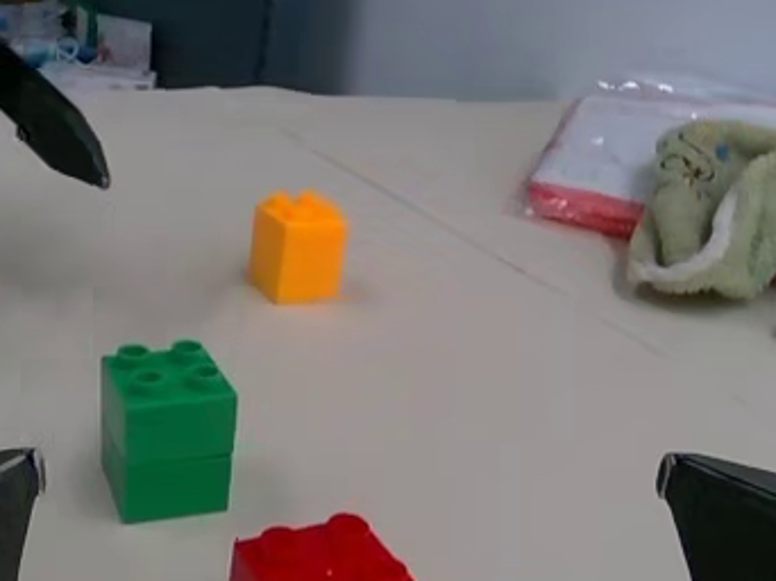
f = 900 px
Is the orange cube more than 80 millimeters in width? no
